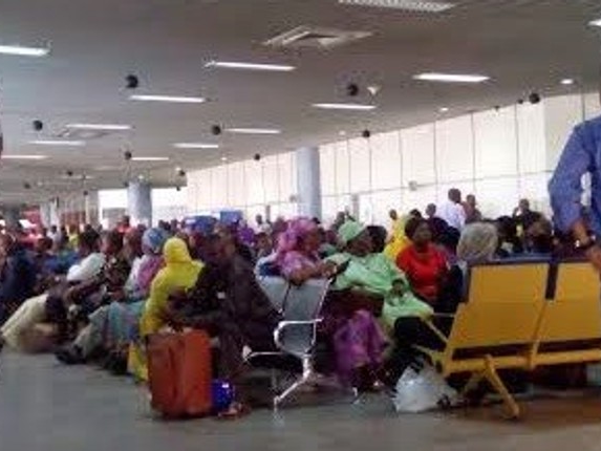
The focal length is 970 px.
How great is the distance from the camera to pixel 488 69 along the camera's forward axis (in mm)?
14296

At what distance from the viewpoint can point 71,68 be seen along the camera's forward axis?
12.9 meters

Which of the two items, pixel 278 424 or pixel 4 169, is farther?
pixel 4 169

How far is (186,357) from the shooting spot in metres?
6.13

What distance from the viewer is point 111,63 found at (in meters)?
12.7

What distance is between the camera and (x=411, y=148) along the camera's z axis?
22270 millimetres

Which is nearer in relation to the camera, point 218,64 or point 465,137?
point 218,64

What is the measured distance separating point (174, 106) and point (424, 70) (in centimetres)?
490

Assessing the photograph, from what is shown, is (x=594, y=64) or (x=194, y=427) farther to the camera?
(x=594, y=64)

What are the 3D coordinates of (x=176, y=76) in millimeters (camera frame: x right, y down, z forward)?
(-1752, -2116, 13745)

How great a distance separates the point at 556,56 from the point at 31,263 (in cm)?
746

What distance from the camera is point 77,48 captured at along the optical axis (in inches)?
457

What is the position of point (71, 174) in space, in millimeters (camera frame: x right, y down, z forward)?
(-7842, -1745, 33191)

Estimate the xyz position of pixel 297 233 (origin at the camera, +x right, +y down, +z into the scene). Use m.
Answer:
(-0.02, 0.06, 7.51)

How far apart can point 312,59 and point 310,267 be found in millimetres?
6295

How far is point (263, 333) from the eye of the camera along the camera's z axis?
6628mm

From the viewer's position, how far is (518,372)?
21.4ft

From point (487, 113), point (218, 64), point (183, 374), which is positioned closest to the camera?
point (183, 374)

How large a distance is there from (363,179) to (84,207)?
87.5 feet

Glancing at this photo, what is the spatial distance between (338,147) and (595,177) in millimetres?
21932

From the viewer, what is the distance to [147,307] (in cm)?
760

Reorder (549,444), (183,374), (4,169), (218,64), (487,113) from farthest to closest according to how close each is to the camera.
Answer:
(4,169), (487,113), (218,64), (183,374), (549,444)

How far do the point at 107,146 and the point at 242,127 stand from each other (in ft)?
14.9
